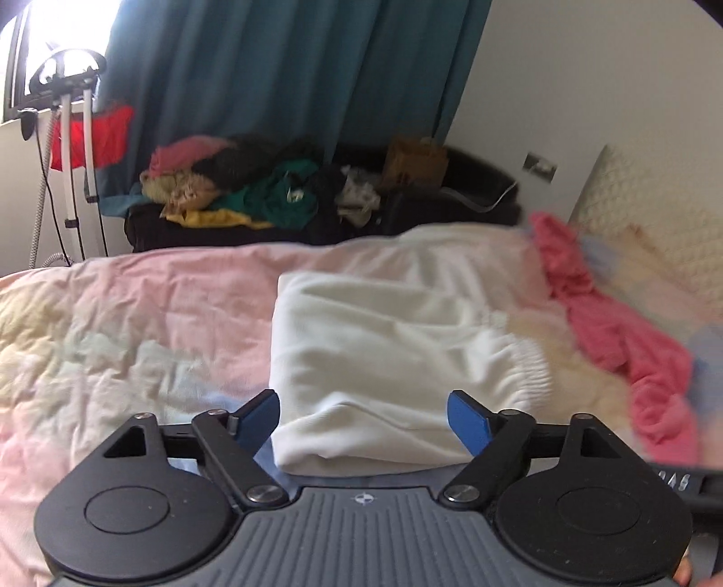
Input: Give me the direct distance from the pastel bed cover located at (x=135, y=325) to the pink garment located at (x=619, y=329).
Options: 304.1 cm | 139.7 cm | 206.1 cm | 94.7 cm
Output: 94.7 cm
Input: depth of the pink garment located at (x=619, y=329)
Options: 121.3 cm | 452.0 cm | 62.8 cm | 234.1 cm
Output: 62.8 cm
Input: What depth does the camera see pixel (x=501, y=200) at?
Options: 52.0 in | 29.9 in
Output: 52.0 in
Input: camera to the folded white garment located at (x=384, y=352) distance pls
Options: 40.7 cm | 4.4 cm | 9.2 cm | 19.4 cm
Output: 40.7 cm
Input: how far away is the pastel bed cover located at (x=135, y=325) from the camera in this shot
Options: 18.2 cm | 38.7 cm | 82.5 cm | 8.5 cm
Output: 38.7 cm
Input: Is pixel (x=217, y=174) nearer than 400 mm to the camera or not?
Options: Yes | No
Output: No
